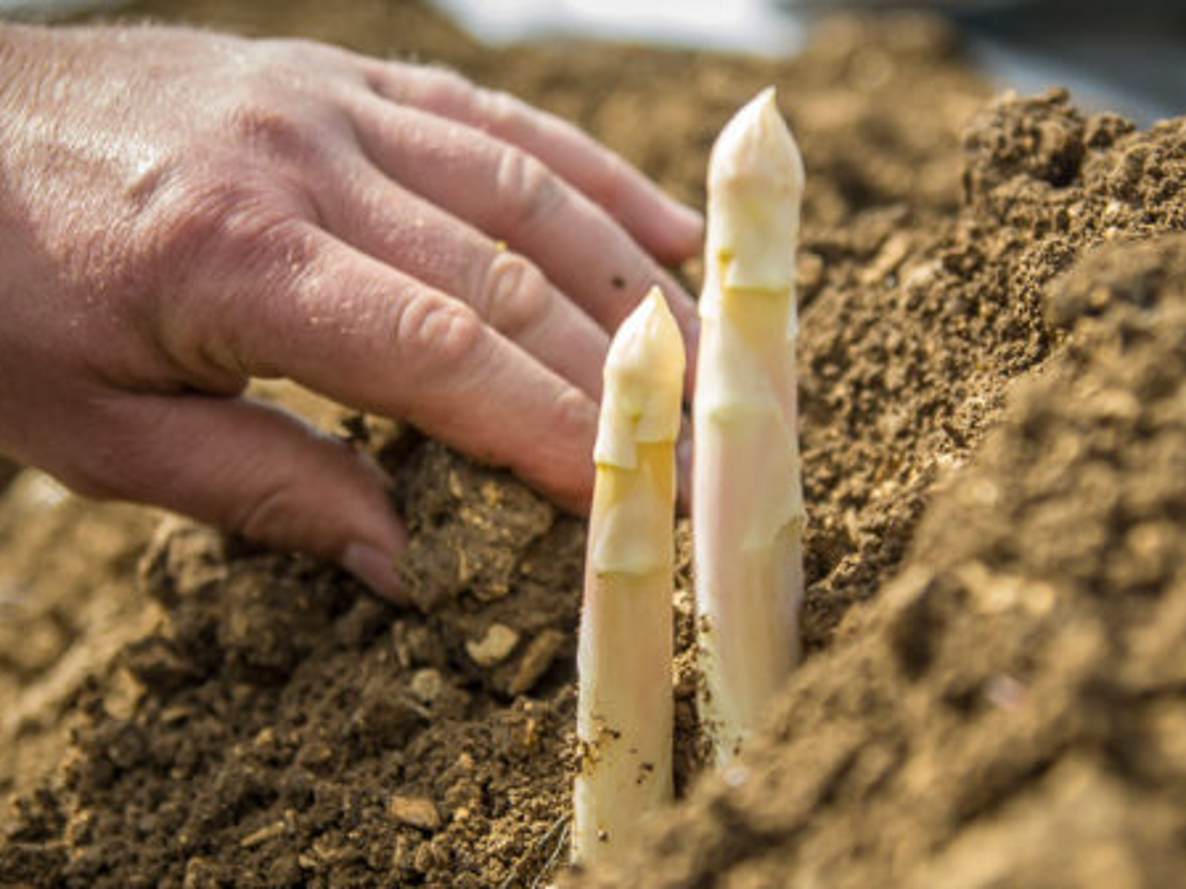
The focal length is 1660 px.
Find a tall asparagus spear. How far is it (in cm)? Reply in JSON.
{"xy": [750, 427], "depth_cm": 34.6}
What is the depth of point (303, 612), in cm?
47.7
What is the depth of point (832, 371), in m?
0.48
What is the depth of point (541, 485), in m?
0.45
